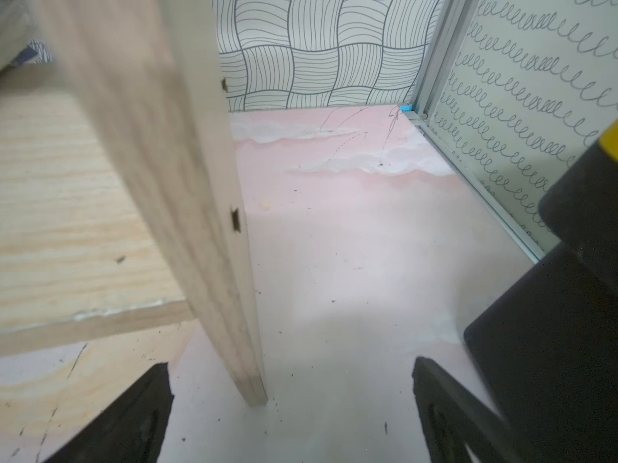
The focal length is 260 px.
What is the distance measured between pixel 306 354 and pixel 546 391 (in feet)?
0.388

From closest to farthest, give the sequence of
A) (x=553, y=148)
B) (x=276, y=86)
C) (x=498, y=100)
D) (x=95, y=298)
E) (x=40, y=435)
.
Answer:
(x=95, y=298) → (x=40, y=435) → (x=553, y=148) → (x=498, y=100) → (x=276, y=86)

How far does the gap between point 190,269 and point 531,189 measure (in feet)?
1.255

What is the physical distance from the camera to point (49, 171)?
8.1cm

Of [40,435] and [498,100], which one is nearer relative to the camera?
[40,435]

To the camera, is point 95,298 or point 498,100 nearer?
point 95,298

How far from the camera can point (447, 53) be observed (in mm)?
390

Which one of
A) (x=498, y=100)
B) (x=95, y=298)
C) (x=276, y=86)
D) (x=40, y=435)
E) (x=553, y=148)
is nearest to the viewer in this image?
(x=95, y=298)

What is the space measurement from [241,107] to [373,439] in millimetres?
404

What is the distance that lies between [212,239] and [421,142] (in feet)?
1.157

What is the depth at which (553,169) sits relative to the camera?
0.288 metres

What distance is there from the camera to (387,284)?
20.7 centimetres

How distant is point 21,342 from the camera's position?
56 millimetres

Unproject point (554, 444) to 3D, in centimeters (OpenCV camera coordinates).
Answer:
(11.1, 9.1, 12.8)

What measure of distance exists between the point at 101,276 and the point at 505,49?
438 millimetres

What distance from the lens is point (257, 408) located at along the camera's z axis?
0.486ft

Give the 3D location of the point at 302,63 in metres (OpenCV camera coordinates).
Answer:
(-0.011, -0.228, 0.374)

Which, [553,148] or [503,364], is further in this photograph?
[553,148]

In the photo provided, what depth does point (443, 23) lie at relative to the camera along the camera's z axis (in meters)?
0.368

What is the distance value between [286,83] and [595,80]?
0.330 m

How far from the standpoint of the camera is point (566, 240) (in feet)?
0.341

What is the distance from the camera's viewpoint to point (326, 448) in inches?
5.55

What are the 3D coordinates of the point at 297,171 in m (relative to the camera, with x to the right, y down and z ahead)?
(-0.014, -0.062, 0.288)
